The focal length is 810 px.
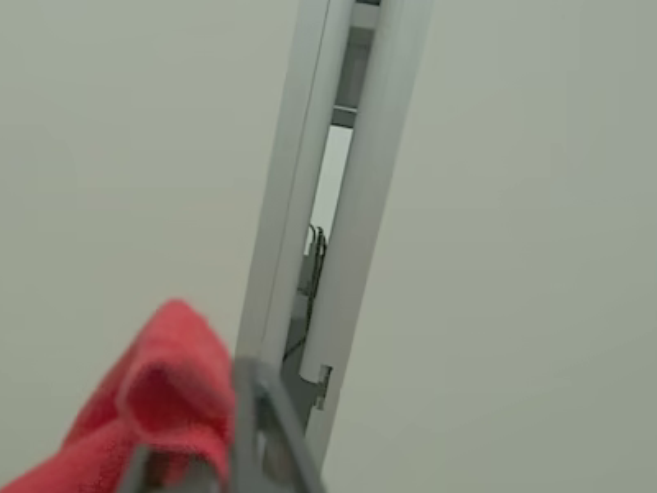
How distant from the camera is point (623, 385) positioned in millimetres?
568

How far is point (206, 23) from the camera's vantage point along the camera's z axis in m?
0.59

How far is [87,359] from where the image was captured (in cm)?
60.0

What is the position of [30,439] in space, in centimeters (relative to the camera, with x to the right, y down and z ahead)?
(-23.9, 15.1, 60.6)

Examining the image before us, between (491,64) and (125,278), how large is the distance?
29.4cm

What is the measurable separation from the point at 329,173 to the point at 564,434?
0.819 ft

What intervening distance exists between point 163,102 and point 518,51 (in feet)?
0.80

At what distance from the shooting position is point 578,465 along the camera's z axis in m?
0.57

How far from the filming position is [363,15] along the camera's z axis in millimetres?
593

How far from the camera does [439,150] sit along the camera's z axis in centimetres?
58.3

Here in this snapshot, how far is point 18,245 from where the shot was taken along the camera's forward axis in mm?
606

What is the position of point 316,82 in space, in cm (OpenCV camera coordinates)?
(-1.1, -11.1, 58.8)

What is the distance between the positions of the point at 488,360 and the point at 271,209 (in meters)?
0.19

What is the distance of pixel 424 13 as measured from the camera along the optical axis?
23.01 inches

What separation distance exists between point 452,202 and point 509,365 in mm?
121

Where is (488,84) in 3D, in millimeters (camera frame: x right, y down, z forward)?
(104, -105, 578)

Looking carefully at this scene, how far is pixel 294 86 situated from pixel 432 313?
185 millimetres

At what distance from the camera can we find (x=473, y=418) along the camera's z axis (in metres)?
0.58
